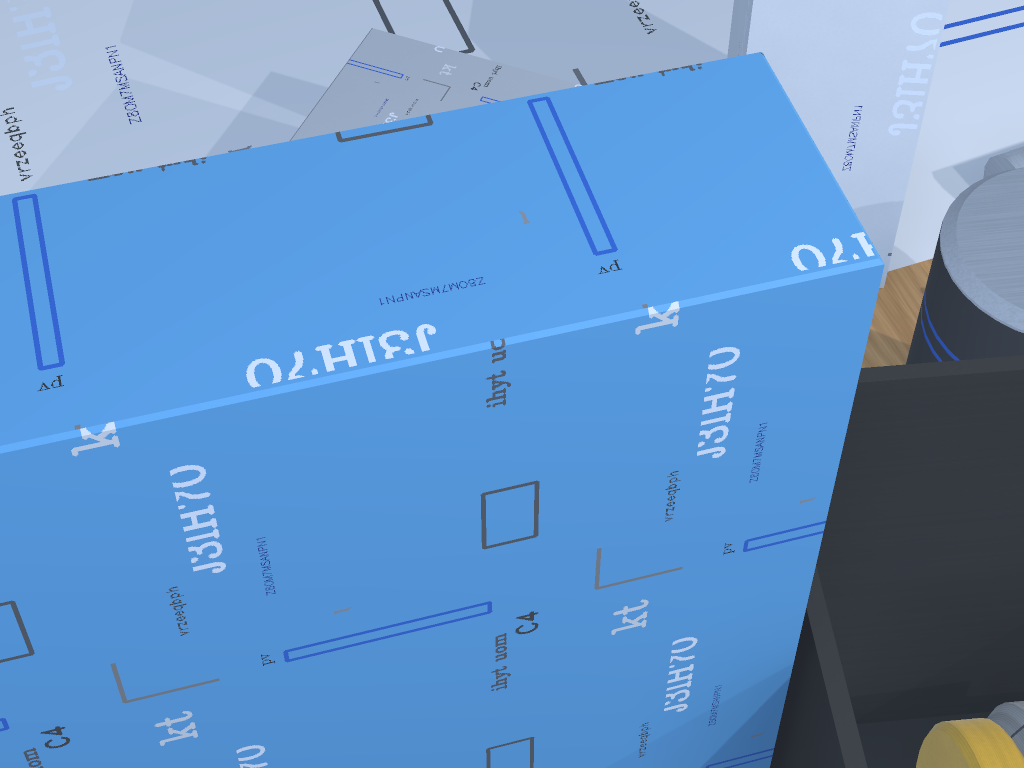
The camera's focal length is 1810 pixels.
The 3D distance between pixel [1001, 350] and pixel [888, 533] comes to 87 millimeters.
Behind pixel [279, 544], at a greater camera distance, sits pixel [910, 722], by 258 millimeters.
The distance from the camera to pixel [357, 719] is 351 millimeters.
